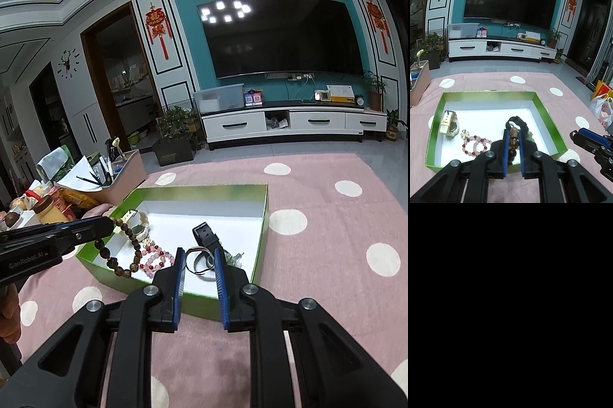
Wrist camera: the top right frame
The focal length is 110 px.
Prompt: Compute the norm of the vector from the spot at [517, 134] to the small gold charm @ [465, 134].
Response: Roughly 18.8 cm.

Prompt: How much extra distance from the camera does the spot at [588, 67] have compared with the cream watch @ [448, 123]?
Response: Roughly 197.3 cm.

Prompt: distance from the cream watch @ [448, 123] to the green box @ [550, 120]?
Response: Roughly 24.0 cm.

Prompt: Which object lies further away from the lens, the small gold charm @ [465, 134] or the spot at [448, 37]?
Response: The spot at [448, 37].

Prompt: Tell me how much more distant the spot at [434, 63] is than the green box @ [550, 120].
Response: Roughly 103.3 cm.

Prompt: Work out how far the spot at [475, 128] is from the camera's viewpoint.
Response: Roughly 28.9 cm.

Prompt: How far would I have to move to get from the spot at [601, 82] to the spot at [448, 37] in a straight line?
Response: Roughly 228.1 cm.

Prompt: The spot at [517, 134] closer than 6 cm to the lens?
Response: Nope.

